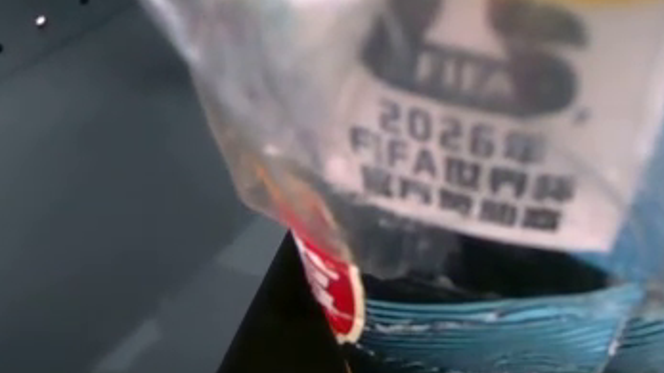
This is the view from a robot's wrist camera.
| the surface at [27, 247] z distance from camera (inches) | 10.5 |
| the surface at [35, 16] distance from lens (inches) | 12.8 |
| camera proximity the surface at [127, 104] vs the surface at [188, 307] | surface at [188, 307] |
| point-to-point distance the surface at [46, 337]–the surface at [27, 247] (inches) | 1.6 |
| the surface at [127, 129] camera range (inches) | 12.2 |
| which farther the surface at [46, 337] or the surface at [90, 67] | surface at [90, 67] |
